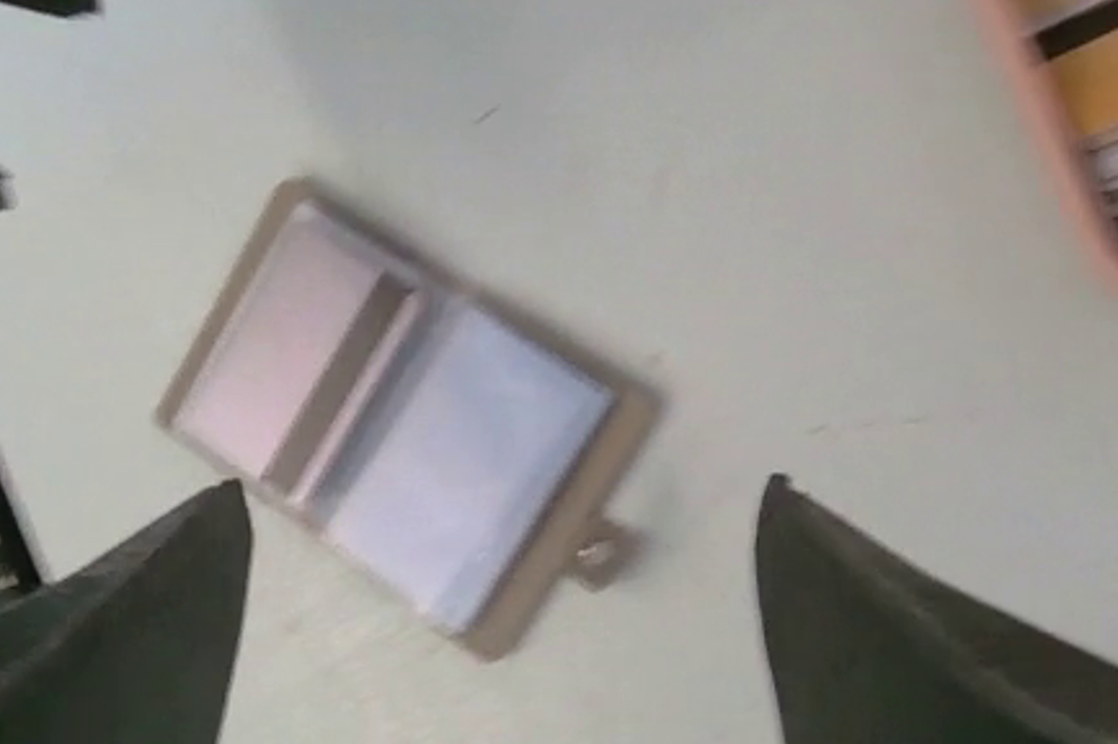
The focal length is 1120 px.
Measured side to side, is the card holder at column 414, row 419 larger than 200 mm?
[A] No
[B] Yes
A
